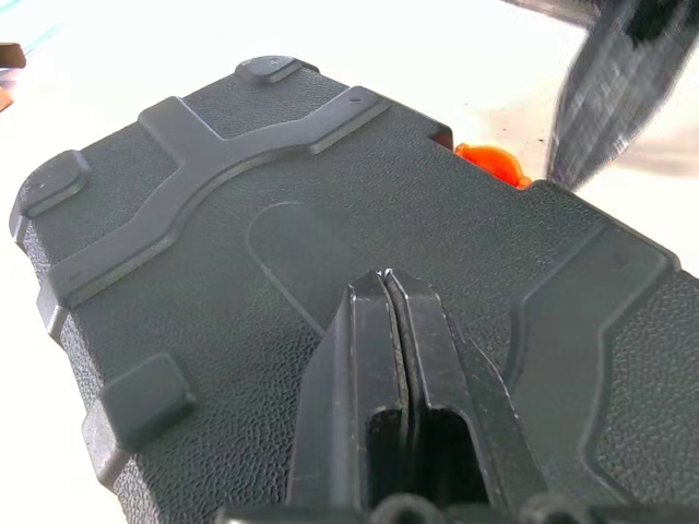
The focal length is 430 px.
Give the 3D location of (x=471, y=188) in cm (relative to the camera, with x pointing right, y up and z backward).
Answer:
(3.4, 2.1, -12.1)

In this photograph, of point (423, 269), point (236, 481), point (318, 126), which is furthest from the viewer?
point (318, 126)

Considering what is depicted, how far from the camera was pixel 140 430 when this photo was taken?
0.09 metres

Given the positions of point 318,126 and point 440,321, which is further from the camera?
point 318,126

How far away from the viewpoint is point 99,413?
3.75 inches

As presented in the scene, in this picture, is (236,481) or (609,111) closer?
(236,481)

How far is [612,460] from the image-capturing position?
0.08m

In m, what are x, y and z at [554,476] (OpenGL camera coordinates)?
(0.039, -0.041, -0.081)

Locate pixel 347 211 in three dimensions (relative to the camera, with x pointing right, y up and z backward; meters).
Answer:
(-0.001, 0.015, -0.125)

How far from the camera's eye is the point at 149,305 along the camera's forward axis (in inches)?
4.41

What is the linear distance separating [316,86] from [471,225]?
0.284 feet

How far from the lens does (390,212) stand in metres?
0.12

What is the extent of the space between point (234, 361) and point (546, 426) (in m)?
0.07

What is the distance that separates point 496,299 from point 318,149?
0.239 ft

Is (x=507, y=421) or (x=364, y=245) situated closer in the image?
(x=507, y=421)

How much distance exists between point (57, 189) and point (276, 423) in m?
0.11

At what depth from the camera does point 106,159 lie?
0.15m

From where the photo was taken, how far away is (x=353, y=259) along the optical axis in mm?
114

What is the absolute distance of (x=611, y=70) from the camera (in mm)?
112

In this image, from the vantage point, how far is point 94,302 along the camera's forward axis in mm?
112

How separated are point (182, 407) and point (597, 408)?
87mm

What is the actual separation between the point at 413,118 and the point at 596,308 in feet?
0.26

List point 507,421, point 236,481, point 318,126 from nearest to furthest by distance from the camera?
point 507,421
point 236,481
point 318,126
